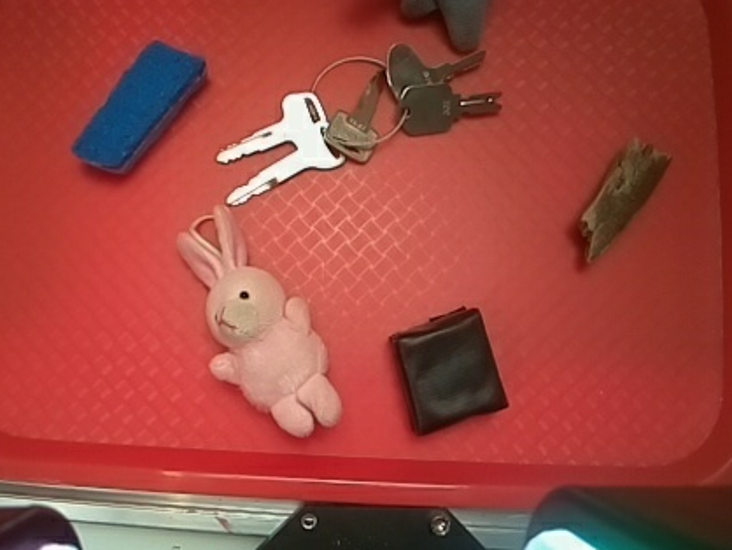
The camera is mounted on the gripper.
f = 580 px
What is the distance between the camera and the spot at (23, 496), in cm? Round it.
26
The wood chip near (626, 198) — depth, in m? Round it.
0.30
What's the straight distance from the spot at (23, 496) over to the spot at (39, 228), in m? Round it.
0.14
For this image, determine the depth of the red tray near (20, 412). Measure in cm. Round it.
26
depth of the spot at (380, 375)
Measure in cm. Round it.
28
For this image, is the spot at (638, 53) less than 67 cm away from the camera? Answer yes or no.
yes
